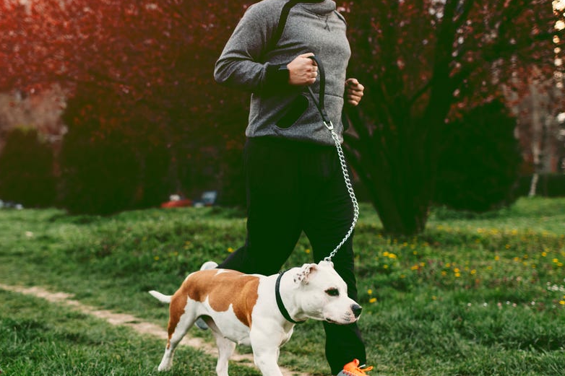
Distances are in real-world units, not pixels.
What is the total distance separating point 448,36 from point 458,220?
8402 millimetres

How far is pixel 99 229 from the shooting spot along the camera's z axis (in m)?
11.9

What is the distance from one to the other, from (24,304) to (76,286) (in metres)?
1.41

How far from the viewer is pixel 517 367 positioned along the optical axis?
382 cm

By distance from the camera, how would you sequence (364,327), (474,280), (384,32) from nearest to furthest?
(364,327) < (474,280) < (384,32)

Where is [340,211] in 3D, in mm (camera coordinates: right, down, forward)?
(291, 117, 3093)

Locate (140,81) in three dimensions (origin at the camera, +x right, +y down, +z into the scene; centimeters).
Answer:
(-231, -174, 960)

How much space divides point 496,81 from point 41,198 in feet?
68.3

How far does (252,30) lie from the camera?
2956mm

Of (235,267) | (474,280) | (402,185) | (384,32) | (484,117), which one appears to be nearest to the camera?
(235,267)

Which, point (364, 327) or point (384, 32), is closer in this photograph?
point (364, 327)

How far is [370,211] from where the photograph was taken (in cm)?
1779

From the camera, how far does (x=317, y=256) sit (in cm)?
315

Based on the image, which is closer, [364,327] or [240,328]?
[240,328]

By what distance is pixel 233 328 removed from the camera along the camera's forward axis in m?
2.96

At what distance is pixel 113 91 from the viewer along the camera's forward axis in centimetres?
1060

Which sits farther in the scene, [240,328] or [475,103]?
[475,103]

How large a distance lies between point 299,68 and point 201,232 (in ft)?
24.9

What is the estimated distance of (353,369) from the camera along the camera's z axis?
295 centimetres

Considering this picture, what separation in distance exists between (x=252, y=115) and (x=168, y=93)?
654 cm

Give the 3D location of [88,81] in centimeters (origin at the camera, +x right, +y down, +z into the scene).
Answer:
(-357, -197, 1081)

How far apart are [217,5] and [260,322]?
6.07 metres

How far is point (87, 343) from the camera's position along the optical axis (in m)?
4.40
